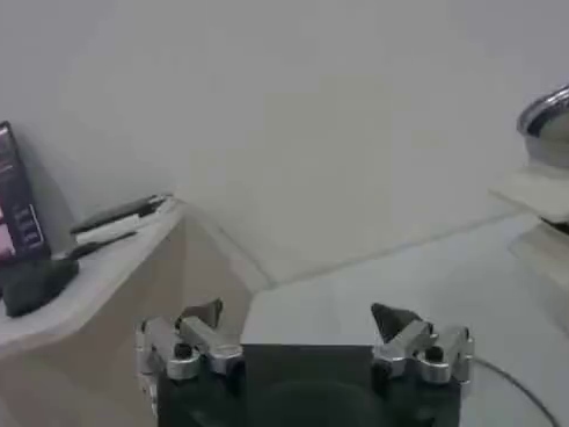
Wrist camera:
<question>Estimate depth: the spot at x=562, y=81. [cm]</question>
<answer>Around 55.9 centimetres</answer>
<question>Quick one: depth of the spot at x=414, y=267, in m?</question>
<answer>Around 0.600 metres</answer>
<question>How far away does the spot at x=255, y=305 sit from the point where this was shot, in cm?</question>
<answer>Around 68.5 centimetres</answer>
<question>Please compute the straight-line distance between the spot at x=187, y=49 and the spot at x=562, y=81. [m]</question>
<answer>Around 0.566 metres</answer>
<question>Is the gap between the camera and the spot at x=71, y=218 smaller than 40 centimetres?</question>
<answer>No</answer>
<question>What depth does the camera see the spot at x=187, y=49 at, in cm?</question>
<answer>Around 60.2 centimetres</answer>
